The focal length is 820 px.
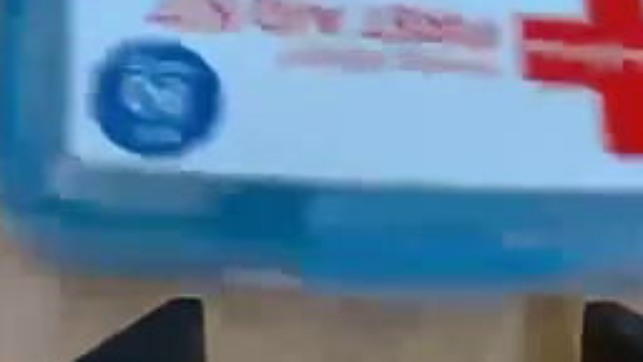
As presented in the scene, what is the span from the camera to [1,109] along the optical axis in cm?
14.8

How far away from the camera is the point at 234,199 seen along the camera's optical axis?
146 mm

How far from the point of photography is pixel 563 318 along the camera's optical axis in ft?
0.617

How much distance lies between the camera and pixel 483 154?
0.505 feet

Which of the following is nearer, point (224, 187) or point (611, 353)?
point (611, 353)

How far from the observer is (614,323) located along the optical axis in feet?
0.318

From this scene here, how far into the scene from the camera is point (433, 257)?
0.158 meters

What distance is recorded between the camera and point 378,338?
0.178 meters

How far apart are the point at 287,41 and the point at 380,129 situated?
2.4 cm

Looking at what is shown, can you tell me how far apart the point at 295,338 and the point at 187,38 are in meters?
0.067

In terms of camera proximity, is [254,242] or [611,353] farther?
[254,242]

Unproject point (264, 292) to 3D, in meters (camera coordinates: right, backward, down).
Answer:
(-0.012, -0.176, 0.024)

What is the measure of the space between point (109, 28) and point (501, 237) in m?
0.083

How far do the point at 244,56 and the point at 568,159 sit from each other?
65 mm

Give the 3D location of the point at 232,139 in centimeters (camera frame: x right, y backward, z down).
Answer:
(-1.6, -14.6, -0.7)

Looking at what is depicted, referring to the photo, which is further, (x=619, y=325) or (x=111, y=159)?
(x=111, y=159)

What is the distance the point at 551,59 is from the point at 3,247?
0.387 feet

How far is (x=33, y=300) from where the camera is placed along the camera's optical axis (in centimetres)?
16.7

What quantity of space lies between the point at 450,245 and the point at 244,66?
0.052 m

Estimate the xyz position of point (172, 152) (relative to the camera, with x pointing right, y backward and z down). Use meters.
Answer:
(-0.026, -0.143, -0.005)

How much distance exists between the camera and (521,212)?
0.502 feet
